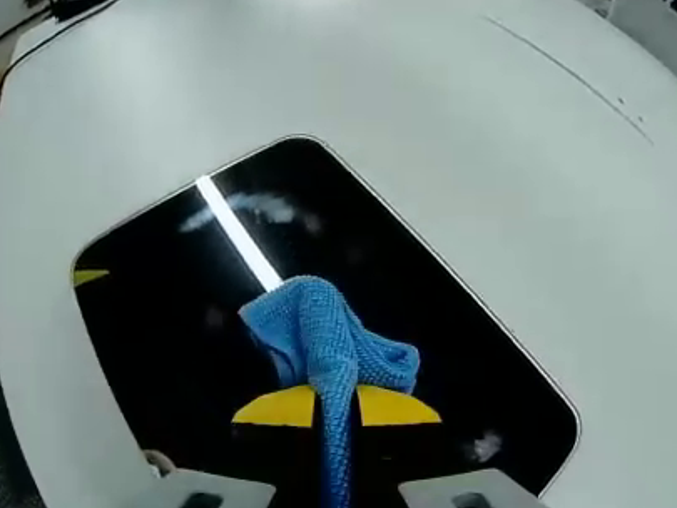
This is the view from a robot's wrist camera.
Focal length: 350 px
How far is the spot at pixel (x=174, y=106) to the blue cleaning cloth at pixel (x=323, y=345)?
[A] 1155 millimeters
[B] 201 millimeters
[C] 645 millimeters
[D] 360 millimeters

[B]

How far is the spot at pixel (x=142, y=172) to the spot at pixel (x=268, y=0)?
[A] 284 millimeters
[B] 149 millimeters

[A]

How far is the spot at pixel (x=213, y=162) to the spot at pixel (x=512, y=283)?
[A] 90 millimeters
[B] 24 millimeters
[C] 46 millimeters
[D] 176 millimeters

[D]

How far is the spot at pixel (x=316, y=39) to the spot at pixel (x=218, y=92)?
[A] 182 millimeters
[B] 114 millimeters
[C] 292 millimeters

[B]

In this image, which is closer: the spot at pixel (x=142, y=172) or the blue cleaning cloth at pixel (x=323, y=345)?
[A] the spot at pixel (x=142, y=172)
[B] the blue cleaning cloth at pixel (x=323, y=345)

[B]

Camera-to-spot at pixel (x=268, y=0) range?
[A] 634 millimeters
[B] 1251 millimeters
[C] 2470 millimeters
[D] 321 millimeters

[D]

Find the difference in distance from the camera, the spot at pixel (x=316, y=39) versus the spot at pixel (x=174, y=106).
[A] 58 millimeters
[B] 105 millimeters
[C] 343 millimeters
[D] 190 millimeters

[A]

